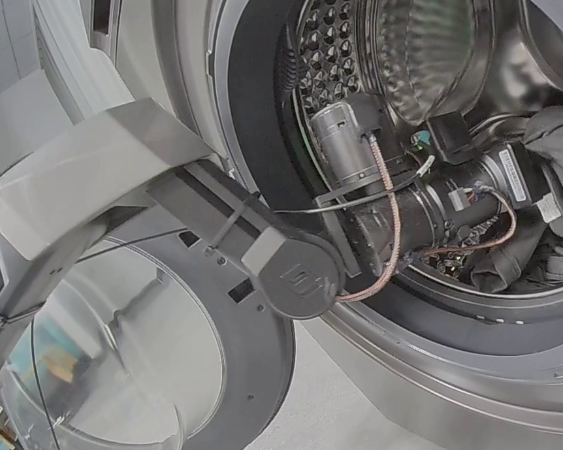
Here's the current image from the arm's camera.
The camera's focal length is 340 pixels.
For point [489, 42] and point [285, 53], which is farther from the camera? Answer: Point [489, 42], I'd say.
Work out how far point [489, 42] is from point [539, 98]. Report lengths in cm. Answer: Roughly 8.8 centimeters.
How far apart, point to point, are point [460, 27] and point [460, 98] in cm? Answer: It comes to 9.2 centimeters.
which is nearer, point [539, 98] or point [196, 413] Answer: It's point [539, 98].
